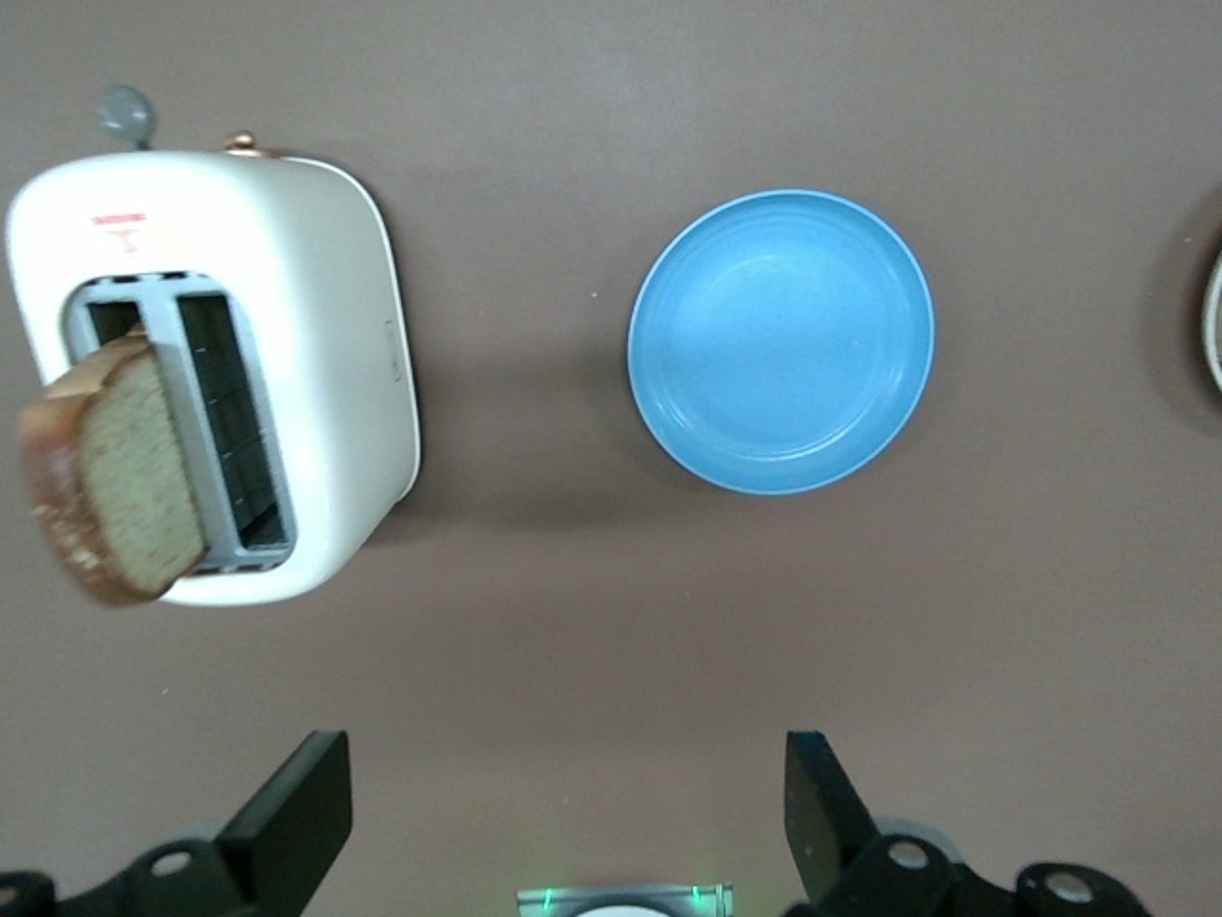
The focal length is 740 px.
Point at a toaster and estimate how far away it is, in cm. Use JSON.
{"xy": [252, 262], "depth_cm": 32.8}
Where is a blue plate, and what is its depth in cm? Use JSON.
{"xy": [783, 329], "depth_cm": 49.3}
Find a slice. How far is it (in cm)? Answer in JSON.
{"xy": [104, 463], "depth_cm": 30.1}
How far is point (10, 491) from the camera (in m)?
0.533
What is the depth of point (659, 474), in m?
0.530
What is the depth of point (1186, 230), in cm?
47.6
